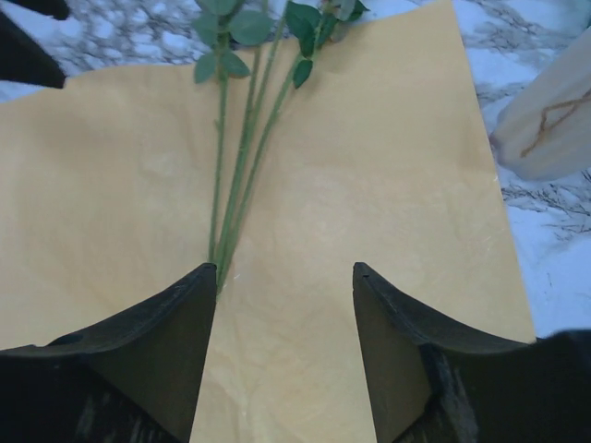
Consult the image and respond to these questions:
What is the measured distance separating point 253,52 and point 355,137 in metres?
0.138

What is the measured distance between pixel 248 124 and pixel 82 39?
0.231 meters

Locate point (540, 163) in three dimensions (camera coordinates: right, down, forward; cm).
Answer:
(19.4, -4.8, 28.7)

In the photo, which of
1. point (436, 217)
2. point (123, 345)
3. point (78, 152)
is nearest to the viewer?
point (123, 345)

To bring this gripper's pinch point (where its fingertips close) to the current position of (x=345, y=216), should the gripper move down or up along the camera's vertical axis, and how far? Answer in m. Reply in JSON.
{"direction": "up", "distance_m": 0.026}

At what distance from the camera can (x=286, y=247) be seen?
35.6 cm

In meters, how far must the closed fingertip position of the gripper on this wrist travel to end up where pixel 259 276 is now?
0.213

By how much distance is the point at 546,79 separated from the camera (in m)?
0.237

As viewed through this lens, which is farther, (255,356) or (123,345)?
(255,356)

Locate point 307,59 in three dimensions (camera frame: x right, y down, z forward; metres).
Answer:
(0.009, -0.156, 0.344)

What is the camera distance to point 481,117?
0.341 m

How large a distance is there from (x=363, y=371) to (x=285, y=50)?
1.067ft

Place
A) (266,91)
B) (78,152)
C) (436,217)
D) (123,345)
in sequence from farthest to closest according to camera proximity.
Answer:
(78,152) > (266,91) > (436,217) > (123,345)

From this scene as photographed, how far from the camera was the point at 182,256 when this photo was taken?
0.370 metres

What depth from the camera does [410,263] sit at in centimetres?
33.9

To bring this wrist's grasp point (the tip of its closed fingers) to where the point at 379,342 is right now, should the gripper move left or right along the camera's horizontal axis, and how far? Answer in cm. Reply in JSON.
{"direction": "right", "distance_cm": 2.8}

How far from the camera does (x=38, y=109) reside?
16.18 inches

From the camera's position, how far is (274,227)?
358 mm

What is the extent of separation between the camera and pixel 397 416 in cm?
8.1

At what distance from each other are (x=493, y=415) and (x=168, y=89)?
0.416 metres

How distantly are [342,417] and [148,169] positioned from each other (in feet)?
1.035

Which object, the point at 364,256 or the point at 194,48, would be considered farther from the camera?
the point at 194,48

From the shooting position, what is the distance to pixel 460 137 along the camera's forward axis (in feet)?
1.122

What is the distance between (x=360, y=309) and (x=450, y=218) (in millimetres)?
246

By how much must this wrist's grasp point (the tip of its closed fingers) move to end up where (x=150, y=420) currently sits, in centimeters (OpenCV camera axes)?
(-2.7, 2.5, -6.8)

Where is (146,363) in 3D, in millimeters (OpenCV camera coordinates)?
(-33, 31, 79)
